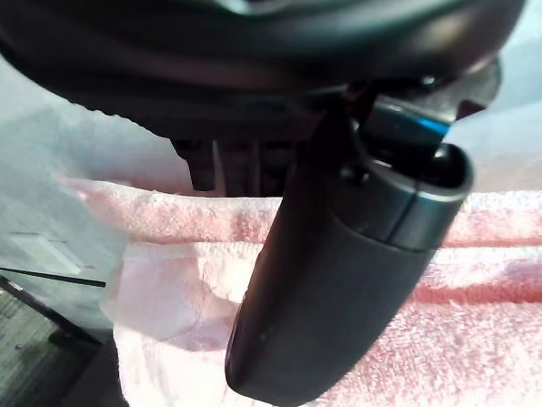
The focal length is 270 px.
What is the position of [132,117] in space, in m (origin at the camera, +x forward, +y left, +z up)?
(0.065, 0.033, 0.020)

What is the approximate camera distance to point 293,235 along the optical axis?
63mm

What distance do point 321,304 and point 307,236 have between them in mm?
17

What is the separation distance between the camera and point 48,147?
0.792 feet

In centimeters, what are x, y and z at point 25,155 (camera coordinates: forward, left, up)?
(26.3, 23.7, 4.6)

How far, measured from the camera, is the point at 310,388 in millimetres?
82

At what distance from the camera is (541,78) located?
0.108 m

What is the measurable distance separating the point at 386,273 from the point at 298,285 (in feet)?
0.065

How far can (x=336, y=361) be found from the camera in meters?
0.071

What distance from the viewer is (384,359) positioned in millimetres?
115

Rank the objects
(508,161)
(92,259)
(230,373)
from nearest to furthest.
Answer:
(230,373) < (508,161) < (92,259)

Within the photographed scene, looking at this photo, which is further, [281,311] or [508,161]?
[508,161]

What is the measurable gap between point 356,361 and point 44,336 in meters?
1.008

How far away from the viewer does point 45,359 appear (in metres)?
0.751

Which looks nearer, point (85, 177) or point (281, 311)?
point (281, 311)

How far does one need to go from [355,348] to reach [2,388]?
3.334ft

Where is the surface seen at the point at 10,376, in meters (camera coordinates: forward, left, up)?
(0.673, 0.678, -0.450)

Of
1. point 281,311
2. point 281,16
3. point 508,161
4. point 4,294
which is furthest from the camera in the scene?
point 4,294

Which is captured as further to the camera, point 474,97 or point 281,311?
point 281,311

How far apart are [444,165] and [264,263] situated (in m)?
0.048

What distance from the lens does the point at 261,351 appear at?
8.0 centimetres

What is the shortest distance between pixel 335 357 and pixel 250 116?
0.064 metres

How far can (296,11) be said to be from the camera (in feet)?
0.128
